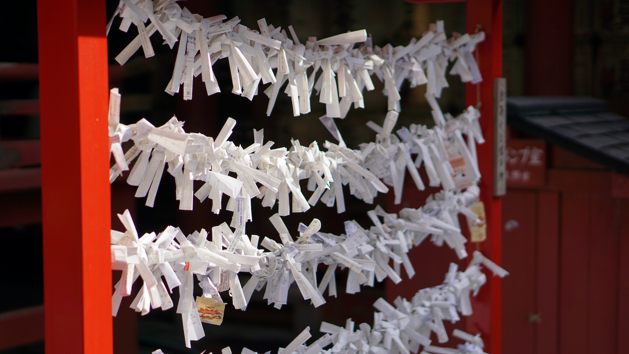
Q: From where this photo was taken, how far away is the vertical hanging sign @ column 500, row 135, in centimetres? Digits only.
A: 214.4
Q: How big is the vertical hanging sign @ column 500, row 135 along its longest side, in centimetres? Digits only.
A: 32.0
